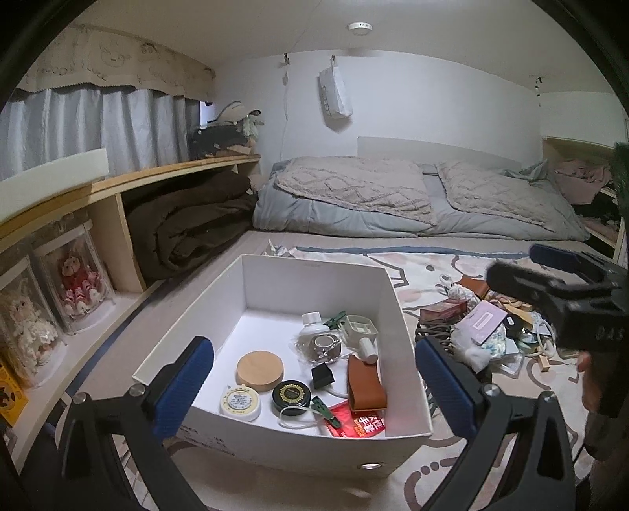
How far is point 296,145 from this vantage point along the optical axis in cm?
125.3

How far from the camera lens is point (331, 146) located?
4.055ft

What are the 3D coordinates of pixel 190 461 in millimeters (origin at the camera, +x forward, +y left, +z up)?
(185, 139, -219)

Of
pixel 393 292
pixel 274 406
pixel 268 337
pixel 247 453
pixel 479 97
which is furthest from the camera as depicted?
pixel 479 97

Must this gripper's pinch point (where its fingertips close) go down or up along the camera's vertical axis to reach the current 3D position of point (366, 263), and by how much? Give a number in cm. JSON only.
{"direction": "up", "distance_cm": 5.3}

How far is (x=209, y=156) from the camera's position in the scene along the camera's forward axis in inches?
43.15

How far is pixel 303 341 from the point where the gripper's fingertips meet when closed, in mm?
258

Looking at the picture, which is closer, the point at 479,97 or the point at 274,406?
the point at 274,406

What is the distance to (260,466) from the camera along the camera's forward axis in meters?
0.198

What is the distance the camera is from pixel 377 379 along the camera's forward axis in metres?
0.308

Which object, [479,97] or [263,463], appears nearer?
[263,463]

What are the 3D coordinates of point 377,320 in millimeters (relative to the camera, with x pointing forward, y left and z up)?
(432, -121, -93)

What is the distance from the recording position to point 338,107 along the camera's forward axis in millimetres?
1031

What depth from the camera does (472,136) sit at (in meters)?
1.068

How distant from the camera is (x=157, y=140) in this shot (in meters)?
0.811

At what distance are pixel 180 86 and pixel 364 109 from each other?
99.6cm

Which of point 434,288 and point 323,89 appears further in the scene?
point 323,89

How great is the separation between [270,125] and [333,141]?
0.384m

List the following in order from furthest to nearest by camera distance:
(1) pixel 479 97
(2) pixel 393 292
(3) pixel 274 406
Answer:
(1) pixel 479 97 → (2) pixel 393 292 → (3) pixel 274 406

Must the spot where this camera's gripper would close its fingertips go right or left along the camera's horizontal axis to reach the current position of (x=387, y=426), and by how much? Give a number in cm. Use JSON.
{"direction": "right", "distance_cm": 9.3}

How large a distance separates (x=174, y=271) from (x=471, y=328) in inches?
25.09

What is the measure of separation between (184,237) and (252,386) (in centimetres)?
41.5

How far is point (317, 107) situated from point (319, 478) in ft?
4.838

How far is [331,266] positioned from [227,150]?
100.8 cm

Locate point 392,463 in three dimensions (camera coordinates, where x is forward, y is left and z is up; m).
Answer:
(0.164, -0.075, -0.181)

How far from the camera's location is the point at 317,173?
3.241 ft

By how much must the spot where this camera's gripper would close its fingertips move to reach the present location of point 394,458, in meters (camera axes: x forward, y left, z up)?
(0.026, -0.073, -0.131)
